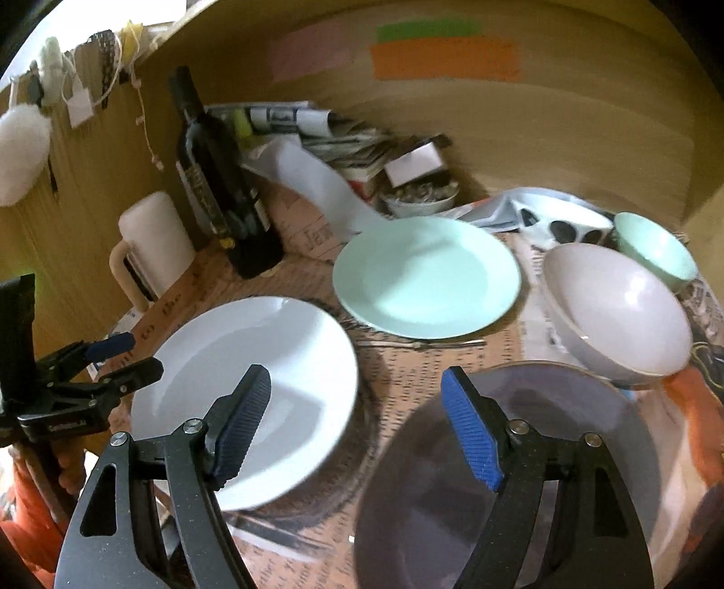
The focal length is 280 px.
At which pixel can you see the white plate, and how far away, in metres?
(307, 378), 0.200 metres

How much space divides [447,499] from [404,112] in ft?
1.410

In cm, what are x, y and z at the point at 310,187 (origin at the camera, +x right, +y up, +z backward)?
(-5.1, 13.2, -30.5)

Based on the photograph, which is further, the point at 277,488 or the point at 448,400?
the point at 277,488

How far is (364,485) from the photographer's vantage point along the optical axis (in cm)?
11.9

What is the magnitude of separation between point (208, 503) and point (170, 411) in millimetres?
194

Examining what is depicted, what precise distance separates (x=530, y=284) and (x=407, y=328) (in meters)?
0.140

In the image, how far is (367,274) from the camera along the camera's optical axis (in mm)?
284

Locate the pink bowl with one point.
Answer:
(620,313)

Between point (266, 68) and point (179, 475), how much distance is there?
0.529 m

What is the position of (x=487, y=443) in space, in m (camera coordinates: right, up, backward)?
(0.038, -0.041, -0.066)

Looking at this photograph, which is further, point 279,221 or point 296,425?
point 279,221

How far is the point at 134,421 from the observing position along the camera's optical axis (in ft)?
0.514

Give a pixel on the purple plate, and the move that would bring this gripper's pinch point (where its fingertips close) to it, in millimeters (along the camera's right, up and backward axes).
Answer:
(430,498), offset (40, -70, 11)

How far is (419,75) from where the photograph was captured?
0.915 feet

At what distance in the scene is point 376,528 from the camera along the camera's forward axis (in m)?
0.104

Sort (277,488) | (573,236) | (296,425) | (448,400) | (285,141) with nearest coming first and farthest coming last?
(448,400)
(277,488)
(296,425)
(573,236)
(285,141)

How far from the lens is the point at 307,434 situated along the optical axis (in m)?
0.164

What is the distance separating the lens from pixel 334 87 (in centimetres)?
33.2

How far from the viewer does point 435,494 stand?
0.391ft
